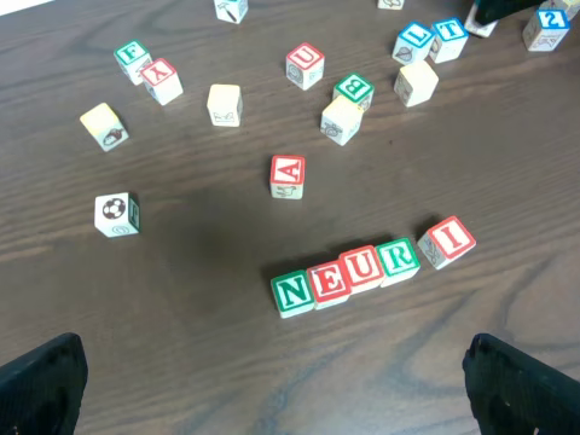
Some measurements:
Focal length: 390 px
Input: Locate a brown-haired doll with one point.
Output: I can't tell, because I don't see any brown-haired doll.
Input: How far away from the viewer does the block at x=288, y=175 sit?
Output: Looks like 357 mm.
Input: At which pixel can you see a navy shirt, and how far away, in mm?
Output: I can't spot any navy shirt.
